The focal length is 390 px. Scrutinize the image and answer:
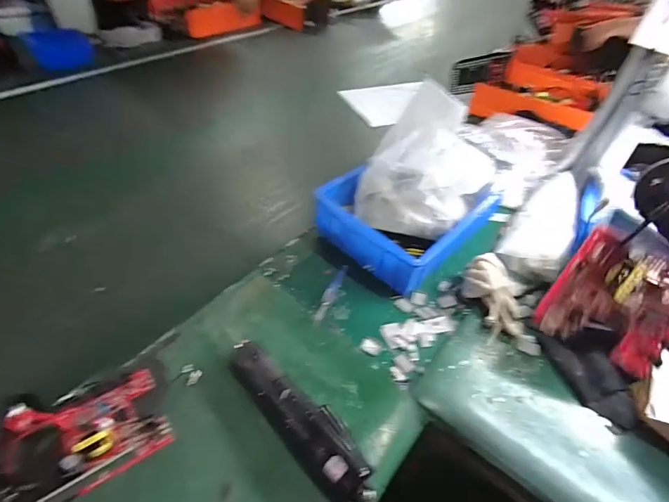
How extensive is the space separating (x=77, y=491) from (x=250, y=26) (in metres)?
1.284

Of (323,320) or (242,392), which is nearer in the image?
(242,392)

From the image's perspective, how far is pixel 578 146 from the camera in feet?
2.134

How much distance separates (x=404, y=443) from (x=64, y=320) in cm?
77.1

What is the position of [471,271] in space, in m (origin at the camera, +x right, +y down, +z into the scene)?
(0.191, 0.028, 0.532)

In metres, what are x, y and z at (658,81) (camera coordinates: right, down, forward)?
(0.459, -0.240, 0.525)

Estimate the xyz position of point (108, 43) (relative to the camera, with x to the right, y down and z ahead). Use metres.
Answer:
(-0.581, -0.535, 1.059)

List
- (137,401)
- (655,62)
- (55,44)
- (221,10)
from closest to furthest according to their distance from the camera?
(137,401) < (655,62) < (55,44) < (221,10)

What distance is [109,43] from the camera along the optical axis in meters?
1.061

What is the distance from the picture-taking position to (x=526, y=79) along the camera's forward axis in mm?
1083

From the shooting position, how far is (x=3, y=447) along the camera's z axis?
365 mm

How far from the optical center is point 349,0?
58.93 inches

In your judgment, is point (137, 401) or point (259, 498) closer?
point (259, 498)

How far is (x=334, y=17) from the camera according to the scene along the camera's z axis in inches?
58.70

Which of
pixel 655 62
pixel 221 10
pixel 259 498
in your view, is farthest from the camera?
pixel 221 10

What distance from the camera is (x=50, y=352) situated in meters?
0.834

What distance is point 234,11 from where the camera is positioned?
1.252 m

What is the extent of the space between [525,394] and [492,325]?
3.63 inches

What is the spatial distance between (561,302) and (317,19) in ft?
4.561

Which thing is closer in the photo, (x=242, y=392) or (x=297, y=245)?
(x=242, y=392)

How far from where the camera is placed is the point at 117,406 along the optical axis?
43.4 cm

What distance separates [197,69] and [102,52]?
24.2 centimetres

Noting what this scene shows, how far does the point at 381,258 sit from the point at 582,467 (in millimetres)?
324
